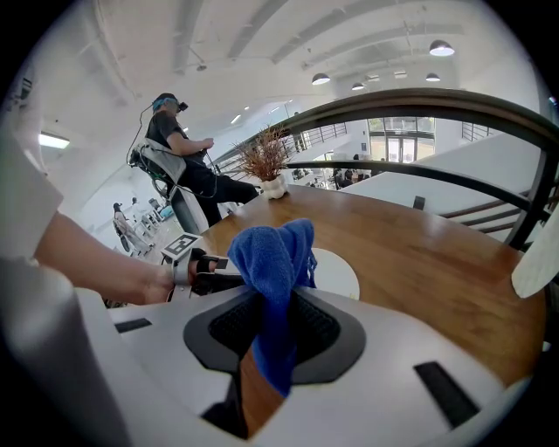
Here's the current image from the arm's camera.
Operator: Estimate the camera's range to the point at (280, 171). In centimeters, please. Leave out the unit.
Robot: 49.9
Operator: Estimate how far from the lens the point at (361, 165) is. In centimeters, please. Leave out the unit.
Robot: 41.8
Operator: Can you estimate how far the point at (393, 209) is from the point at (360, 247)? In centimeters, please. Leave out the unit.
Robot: 15.5
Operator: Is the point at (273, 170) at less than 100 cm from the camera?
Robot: yes
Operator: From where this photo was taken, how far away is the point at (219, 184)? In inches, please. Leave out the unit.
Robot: 34.7
